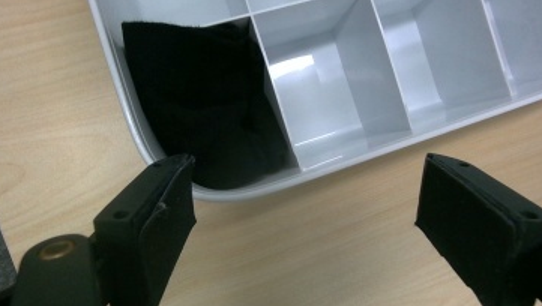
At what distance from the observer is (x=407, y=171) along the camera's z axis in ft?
0.735

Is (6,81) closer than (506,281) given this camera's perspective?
No

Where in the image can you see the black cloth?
[203,99]

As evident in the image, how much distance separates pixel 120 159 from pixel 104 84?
0.046m

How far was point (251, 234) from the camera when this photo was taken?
0.674ft

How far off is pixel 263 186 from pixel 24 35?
16.9cm

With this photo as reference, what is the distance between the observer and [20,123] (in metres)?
0.184

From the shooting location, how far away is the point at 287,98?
21.0 cm

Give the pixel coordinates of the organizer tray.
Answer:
(437, 116)

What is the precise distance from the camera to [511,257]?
0.212 feet

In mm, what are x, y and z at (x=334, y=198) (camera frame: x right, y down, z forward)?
(42, 30, 215)

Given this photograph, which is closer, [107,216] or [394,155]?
[107,216]

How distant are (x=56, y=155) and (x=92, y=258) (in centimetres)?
15.7

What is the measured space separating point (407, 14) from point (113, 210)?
0.231m

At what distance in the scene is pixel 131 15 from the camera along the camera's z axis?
18.3cm

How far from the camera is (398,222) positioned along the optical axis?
22.2 centimetres

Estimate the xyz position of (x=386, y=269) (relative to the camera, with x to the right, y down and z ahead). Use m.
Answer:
(0.079, 0.079, 0.220)

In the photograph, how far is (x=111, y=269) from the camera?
0.066m

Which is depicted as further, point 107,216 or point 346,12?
point 346,12
